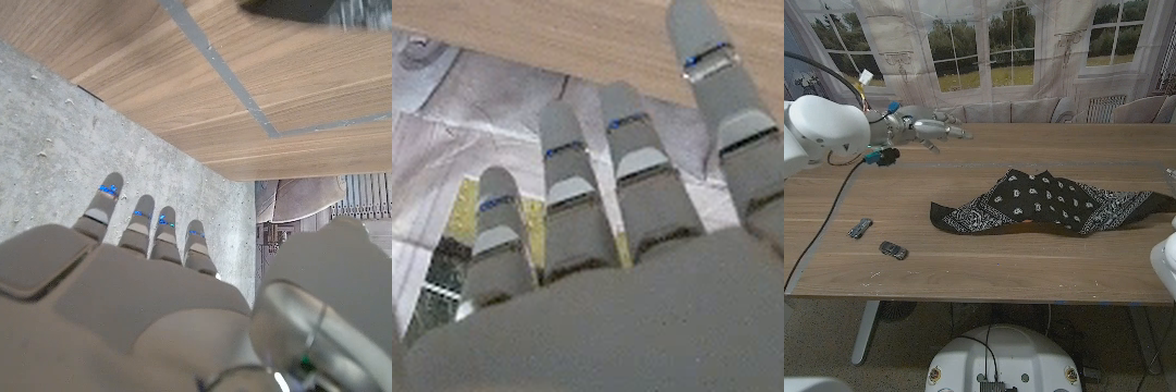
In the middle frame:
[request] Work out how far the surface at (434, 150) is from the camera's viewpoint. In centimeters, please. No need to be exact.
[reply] Approximately 72cm
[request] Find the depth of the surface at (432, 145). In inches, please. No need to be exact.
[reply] Approximately 28in
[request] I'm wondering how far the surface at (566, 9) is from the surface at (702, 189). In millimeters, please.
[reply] Approximately 227mm
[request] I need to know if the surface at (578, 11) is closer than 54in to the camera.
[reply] Yes
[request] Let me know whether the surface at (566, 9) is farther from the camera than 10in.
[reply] Yes
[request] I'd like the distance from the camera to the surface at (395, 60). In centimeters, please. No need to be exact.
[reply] Approximately 78cm
